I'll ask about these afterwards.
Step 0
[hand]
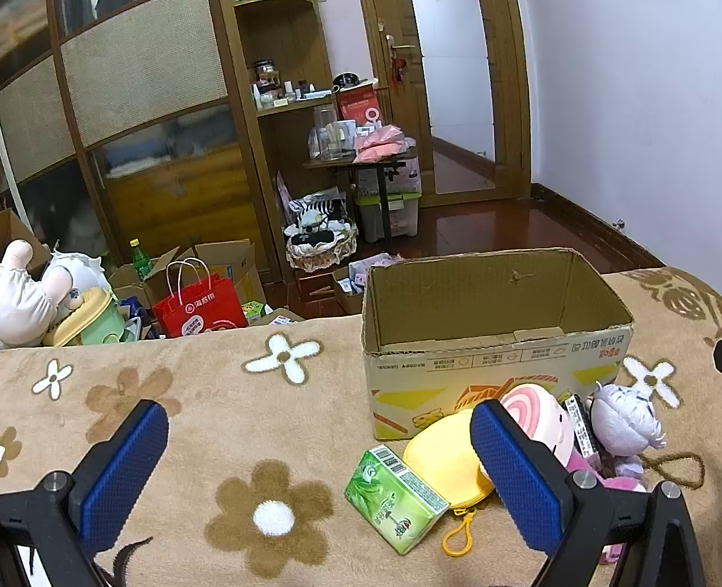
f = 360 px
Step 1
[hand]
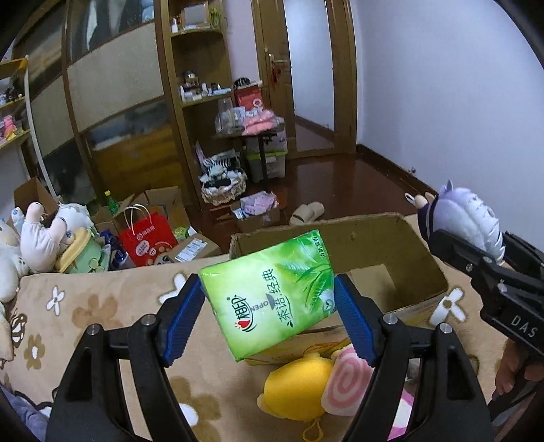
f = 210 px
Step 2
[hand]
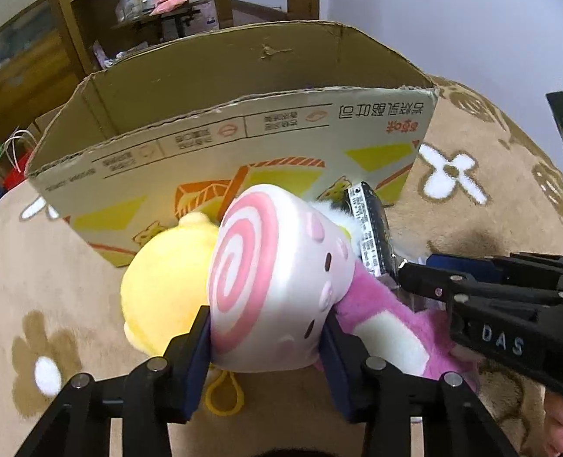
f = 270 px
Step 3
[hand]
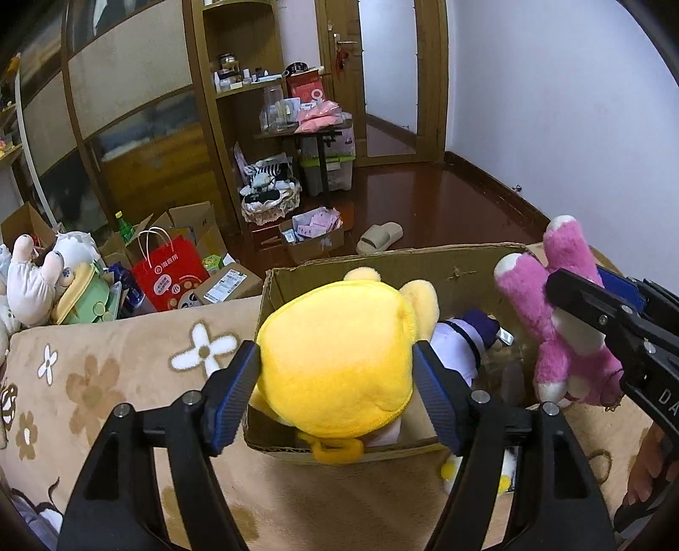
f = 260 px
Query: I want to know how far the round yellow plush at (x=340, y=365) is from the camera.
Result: roughly 4.1 inches
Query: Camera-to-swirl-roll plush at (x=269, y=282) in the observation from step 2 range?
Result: roughly 3.5 inches
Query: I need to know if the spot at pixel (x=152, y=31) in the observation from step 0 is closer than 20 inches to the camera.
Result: no
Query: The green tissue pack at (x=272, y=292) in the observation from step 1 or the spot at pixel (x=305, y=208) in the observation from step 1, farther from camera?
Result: the spot at pixel (x=305, y=208) in the observation from step 1
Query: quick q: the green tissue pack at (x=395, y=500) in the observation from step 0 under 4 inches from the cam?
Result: no
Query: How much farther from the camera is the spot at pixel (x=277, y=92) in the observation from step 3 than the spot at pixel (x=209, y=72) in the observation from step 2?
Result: 24.5 inches
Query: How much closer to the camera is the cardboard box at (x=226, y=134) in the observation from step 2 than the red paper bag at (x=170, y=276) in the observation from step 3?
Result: 24.1 inches
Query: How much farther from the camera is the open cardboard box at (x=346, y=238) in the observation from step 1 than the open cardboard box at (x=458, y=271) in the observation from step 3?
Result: 2.4 inches
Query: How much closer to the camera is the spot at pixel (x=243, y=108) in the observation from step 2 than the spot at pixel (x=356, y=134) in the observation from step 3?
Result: 58.2 inches
